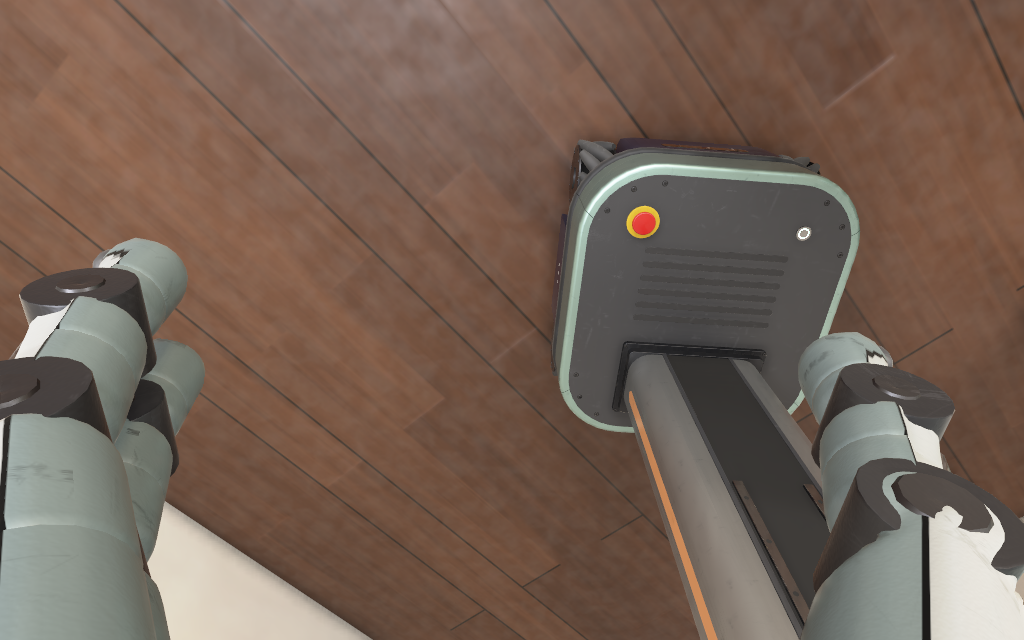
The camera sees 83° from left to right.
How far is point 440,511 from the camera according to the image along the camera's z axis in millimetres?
1414

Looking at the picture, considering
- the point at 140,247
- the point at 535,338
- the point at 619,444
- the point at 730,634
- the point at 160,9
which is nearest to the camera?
the point at 140,247

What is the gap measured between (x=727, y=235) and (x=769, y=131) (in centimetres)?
30.7

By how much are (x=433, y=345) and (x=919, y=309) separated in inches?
39.18

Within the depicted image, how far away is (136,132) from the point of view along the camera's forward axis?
1.018 meters

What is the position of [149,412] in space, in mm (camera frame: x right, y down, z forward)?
(-65, 17, 104)

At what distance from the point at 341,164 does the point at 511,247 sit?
34.4 centimetres

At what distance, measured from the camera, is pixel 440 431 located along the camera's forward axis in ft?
4.292

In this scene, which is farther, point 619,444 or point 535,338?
point 619,444

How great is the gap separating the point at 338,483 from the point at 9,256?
0.796 metres

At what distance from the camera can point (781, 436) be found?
739 mm

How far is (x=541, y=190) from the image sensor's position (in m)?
1.068

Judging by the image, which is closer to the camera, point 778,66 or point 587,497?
point 778,66

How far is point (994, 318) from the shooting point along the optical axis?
46.89 inches

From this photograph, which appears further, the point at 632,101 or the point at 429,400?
the point at 429,400

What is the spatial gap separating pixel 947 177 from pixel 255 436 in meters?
1.492

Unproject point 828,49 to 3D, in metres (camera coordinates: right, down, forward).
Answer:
(0.527, -0.450, 0.967)

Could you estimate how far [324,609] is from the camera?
5.117 ft

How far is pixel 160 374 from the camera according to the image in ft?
0.383

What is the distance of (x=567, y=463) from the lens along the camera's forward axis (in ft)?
4.432

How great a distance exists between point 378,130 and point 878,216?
938mm

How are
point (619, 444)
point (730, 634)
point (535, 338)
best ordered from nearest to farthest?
point (730, 634), point (535, 338), point (619, 444)

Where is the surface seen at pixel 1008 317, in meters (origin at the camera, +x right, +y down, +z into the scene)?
(1.017, -0.005, 1.190)
